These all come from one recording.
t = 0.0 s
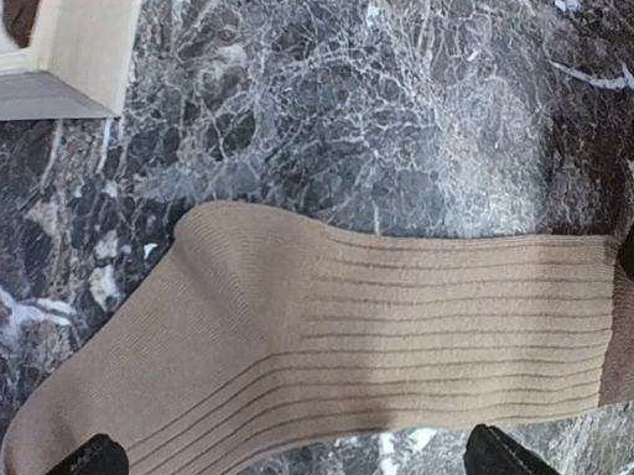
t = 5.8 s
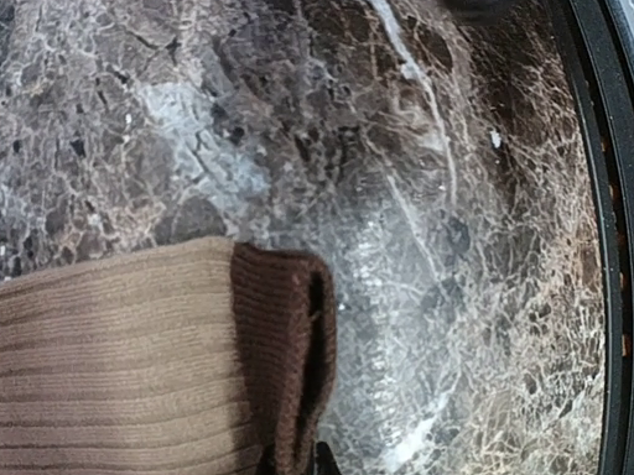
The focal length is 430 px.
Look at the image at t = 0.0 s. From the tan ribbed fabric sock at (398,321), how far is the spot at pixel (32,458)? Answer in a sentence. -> They're about 16.0 centimeters apart.
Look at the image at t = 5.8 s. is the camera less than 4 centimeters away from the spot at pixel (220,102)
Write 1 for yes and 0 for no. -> 0
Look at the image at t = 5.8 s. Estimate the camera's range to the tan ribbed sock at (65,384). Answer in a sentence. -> It's about 7.9 centimeters away.
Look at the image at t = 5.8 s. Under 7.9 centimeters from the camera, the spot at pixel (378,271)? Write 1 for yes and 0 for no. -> 0
